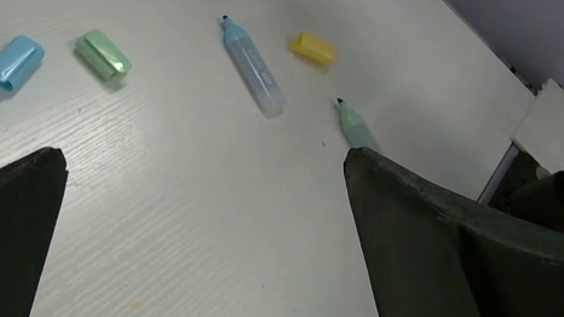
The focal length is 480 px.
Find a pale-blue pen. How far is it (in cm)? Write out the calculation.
Position in the image: (254, 64)
Edges: (223, 17), (279, 115)
Size in pixels = √((279 - 223)² + (115 - 17)²) = 113 px
True size ≈ 10.3 cm
Distance = focal length × true size / size in pixels = 480 × 10.3 / 113 = 43.8 cm
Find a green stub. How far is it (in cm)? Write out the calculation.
Position in the image: (103, 56)
Edges: (82, 36), (123, 77)
Size in pixels = √((123 - 82)² + (77 - 36)²) = 58 px
True size ≈ 4.3 cm
Distance = focal length × true size / size in pixels = 480 × 4.3 / 58 = 35.6 cm
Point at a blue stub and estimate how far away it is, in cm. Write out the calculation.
Position in the image: (15, 62)
Edges: (1, 51), (30, 76)
Size in pixels = √((30 - 1)² + (76 - 51)²) = 38 px
True size ≈ 2.5 cm
Distance = focal length × true size / size in pixels = 480 × 2.5 / 38 = 31.6 cm
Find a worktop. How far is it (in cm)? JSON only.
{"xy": [195, 292], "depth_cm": 30.1}
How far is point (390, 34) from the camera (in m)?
0.553
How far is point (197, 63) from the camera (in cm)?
40.3
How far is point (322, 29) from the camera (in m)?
0.501
